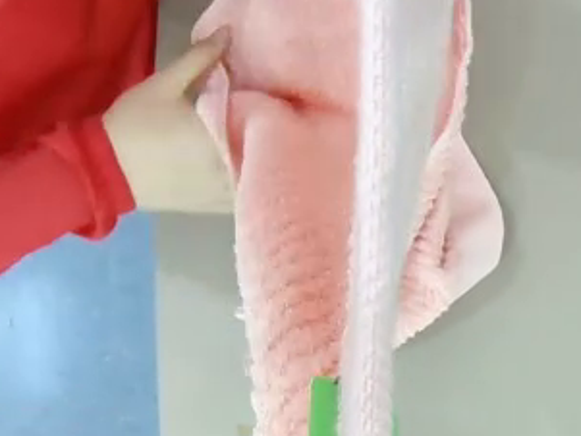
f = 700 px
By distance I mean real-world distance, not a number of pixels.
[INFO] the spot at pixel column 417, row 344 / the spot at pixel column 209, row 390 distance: 22 cm.
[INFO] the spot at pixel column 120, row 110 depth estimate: 47 cm.
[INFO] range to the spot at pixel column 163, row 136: 47 cm.
